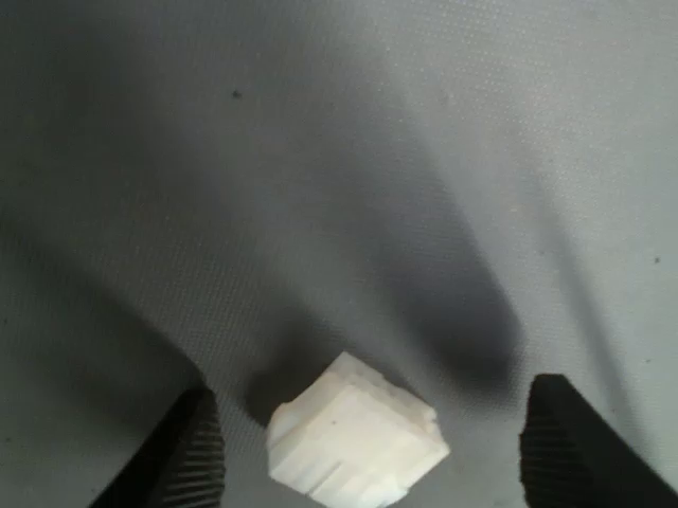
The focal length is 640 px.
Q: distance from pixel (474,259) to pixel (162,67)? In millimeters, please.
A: 59
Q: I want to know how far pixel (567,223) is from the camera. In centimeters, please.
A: 11.0
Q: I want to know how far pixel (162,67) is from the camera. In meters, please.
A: 0.094
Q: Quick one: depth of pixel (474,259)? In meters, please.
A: 0.112
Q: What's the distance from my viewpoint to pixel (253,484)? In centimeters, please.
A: 13.1
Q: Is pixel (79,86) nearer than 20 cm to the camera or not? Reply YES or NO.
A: YES
